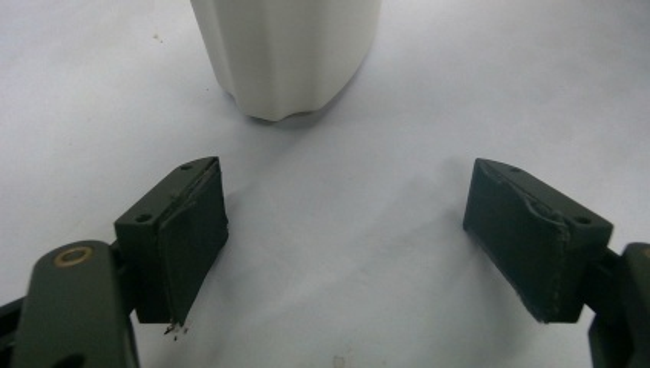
1. At what distance from the camera does the white bottle at pixel x=287, y=57 appear (metres)? Return JSON.
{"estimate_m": 0.095}
2. How far does the camera sit from the spot at x=327, y=103 (metres)? Return JSON.
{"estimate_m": 0.126}
3. How far off is the white bottle at pixel x=287, y=57 from the spot at x=62, y=184 (metres)? Return JSON.
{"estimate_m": 0.086}
